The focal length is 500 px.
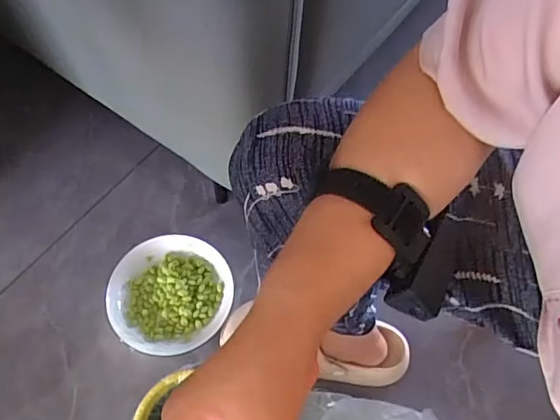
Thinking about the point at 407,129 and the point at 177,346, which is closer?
the point at 407,129

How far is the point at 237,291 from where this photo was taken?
789 millimetres

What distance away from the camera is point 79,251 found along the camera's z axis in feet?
2.605

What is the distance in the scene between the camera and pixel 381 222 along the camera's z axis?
303mm

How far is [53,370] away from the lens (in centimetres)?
70.9

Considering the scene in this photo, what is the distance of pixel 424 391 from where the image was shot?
71.8 cm

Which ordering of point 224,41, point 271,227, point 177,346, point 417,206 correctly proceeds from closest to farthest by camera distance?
1. point 417,206
2. point 271,227
3. point 224,41
4. point 177,346

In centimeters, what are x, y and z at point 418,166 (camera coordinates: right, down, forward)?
(8.4, -2.7, 31.2)

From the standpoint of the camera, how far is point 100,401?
2.287ft

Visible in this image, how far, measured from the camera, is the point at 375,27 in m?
0.804

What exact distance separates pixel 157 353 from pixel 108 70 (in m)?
0.387

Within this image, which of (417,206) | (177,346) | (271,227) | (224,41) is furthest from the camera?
(177,346)

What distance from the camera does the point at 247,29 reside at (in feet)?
1.725

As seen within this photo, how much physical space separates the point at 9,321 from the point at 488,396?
693 millimetres

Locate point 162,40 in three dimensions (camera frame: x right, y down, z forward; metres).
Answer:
(-0.129, -0.187, 0.548)

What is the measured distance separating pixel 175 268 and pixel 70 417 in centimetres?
24.8

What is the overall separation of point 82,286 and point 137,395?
0.190 meters

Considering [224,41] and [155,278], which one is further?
[155,278]

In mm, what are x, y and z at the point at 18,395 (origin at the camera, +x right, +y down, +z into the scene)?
(-365, 259, 683)

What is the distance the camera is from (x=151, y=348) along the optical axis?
0.695 meters

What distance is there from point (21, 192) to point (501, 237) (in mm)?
792

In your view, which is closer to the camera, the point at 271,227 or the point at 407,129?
the point at 407,129

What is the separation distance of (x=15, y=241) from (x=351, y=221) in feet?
2.351
